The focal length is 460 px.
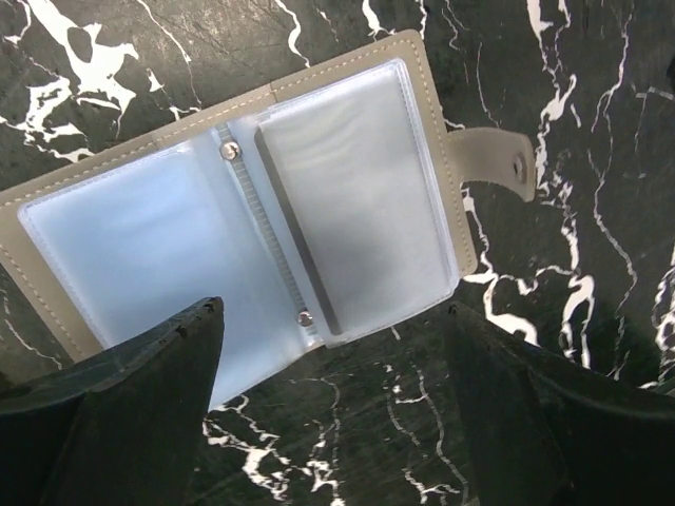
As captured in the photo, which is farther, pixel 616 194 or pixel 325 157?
pixel 616 194

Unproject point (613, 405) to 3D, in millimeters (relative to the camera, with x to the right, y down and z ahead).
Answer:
(41, 22, 66)

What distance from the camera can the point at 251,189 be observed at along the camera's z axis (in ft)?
0.503

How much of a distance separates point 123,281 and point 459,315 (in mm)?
106

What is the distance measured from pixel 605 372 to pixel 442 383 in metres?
0.112

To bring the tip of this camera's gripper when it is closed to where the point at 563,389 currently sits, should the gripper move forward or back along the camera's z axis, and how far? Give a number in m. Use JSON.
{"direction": "back", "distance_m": 0.072}

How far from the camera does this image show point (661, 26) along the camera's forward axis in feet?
0.659

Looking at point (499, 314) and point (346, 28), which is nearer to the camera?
point (346, 28)

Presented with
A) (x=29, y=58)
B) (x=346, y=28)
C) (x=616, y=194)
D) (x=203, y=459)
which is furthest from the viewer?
(x=616, y=194)

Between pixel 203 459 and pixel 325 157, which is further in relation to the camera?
pixel 203 459

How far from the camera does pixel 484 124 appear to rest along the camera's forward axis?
18.9cm

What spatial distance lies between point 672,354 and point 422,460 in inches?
6.87

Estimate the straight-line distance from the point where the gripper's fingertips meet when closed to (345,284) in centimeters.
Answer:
2.7

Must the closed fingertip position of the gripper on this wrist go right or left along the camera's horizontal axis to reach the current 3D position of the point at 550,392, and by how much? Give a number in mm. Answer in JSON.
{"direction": "right", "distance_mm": 38}

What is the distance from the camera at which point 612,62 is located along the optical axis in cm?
19.9

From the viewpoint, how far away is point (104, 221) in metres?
0.139

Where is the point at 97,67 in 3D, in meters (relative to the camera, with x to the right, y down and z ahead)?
(-0.074, -0.057, 0.141)

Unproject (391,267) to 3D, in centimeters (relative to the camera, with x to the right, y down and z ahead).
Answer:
(2.1, 0.6, 17.8)

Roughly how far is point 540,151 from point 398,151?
0.078 m

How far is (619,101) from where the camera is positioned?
8.13 inches

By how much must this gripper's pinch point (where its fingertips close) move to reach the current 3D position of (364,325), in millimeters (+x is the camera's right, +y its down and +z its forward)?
(13, 10, 35)

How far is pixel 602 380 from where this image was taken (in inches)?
3.35

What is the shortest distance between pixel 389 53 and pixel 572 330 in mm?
176

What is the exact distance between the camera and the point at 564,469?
70 millimetres

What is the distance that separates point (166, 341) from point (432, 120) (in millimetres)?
124

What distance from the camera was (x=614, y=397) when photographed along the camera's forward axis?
0.234 ft

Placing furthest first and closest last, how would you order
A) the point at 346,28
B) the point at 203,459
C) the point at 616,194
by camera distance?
the point at 616,194, the point at 203,459, the point at 346,28
